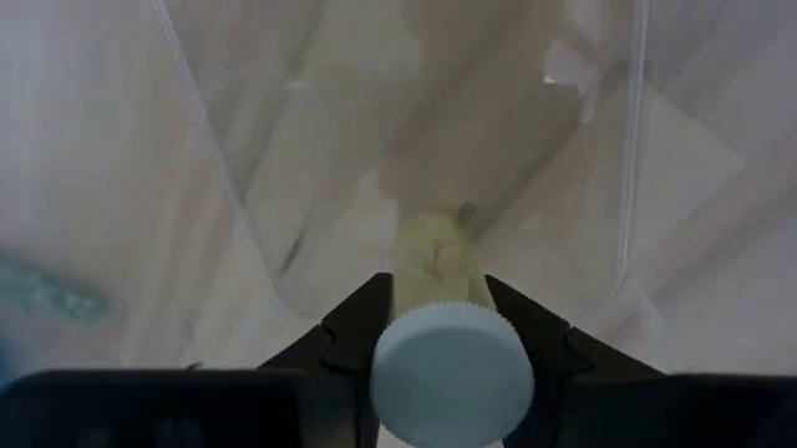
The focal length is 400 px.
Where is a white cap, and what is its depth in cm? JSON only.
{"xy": [452, 373], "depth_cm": 6.2}
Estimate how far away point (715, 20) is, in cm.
8.9
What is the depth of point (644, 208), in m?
0.112
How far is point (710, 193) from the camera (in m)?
0.107
